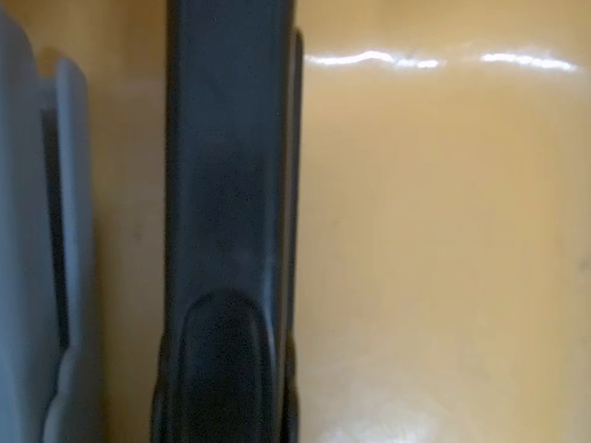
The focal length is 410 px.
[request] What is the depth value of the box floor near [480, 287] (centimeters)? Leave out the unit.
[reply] 10.2
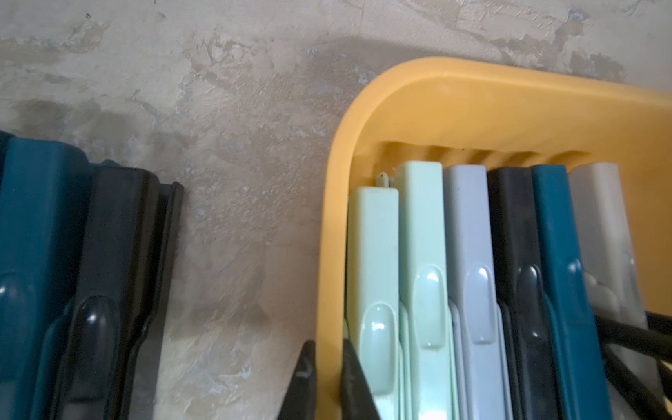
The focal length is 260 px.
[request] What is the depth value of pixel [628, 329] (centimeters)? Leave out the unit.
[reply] 14.1
